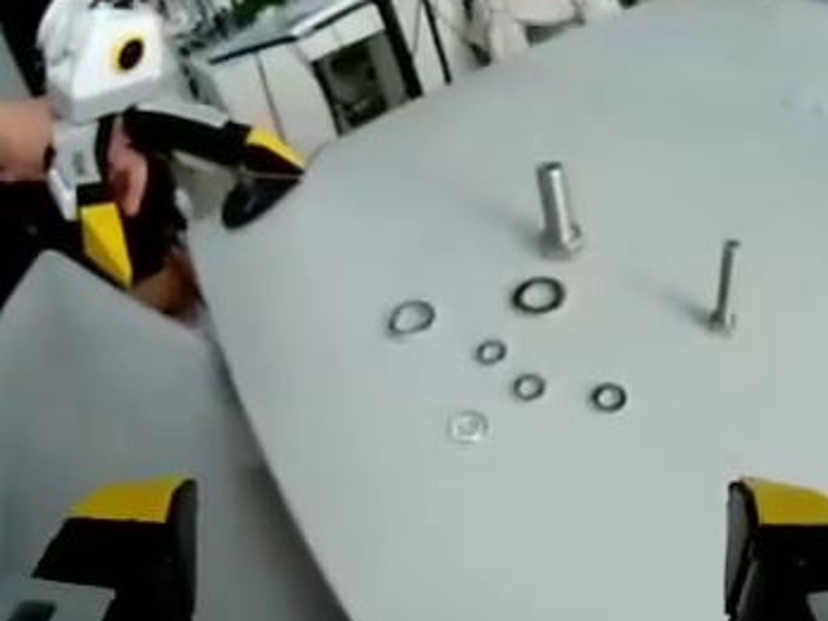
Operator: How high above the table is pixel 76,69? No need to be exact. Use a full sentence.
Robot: Pixel 76,69 is 238 millimeters above the table.
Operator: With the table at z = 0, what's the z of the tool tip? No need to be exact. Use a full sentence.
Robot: The fingertips are 101 millimeters off the table.
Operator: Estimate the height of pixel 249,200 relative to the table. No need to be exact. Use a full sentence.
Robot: Relative to the table, the height of pixel 249,200 is 23 millimeters.
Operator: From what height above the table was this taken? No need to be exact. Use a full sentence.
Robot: The camera is 223 millimeters above the table.
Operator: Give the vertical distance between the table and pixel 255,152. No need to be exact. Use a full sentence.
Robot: Measured up from the table, pixel 255,152 is at 125 millimeters.
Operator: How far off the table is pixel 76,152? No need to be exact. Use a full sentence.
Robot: Measured up from the table, pixel 76,152 is at 193 millimeters.
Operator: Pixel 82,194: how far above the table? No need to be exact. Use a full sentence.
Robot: Pixel 82,194 is 171 millimeters above the table.
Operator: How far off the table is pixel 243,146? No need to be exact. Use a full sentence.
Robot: Measured up from the table, pixel 243,146 is at 132 millimeters.
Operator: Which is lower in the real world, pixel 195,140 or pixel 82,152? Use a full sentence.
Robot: Of pixel 195,140 and pixel 82,152, pixel 195,140 is lower.
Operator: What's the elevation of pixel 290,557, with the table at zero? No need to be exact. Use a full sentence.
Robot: Relative to the table, the height of pixel 290,557 is 0 millimeters.
